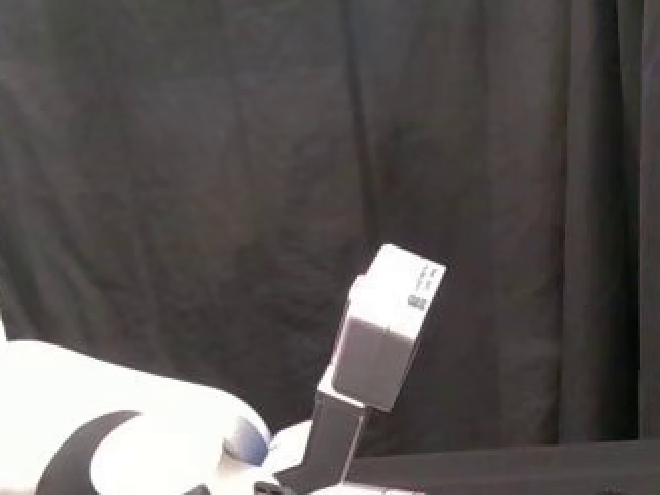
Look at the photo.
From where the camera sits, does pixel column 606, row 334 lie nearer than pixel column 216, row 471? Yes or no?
no
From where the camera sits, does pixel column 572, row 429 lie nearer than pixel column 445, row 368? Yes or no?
yes
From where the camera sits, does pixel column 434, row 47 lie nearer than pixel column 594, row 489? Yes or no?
no
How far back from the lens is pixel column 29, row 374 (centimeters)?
41.6cm
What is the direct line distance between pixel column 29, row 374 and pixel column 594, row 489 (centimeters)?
42.4cm
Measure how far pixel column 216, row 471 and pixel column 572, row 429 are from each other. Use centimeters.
74.2cm
